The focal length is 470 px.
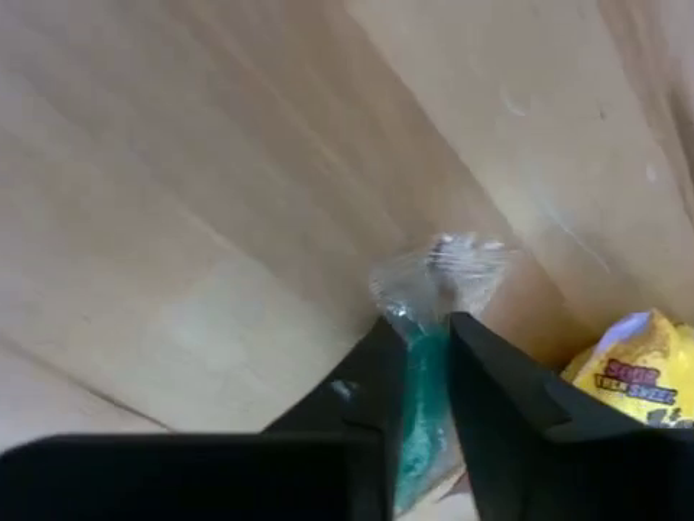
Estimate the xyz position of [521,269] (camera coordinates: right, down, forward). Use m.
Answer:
(0.040, 0.002, 0.105)

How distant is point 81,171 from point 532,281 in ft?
0.31

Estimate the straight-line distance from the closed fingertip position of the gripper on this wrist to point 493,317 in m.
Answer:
0.02

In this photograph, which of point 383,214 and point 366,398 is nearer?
point 366,398

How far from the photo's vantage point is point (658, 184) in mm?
96

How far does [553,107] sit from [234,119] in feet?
0.19

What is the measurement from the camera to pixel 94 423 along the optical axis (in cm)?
11.7

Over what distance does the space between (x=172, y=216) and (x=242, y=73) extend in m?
0.03

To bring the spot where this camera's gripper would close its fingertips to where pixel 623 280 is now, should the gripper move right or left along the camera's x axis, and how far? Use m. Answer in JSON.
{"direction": "right", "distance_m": 0.047}

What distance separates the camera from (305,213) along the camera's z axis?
0.09 meters

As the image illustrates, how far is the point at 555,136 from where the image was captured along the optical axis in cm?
8.8

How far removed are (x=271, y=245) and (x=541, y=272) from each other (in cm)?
6.1

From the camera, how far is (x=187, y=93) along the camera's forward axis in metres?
0.08

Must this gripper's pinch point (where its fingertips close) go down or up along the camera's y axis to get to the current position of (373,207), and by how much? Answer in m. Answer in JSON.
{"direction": "up", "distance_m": 0.028}

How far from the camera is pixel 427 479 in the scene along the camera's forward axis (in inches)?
4.20

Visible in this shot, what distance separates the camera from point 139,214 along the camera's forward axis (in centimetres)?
8.9

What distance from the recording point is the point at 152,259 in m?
0.10

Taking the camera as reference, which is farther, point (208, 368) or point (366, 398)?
point (208, 368)

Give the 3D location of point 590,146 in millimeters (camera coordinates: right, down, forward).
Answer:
(48, -23, 90)

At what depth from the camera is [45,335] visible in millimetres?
102

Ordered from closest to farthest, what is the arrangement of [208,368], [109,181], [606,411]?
[606,411], [109,181], [208,368]

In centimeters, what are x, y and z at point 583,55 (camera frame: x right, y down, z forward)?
(4.2, -3.6, 8.0)

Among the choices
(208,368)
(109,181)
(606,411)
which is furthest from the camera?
(208,368)

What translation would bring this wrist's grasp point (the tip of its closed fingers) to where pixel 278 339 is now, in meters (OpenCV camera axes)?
(-0.036, 0.000, 0.001)

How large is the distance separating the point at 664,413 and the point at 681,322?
0.03 meters

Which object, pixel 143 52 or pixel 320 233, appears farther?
pixel 320 233

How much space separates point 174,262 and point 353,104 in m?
0.05
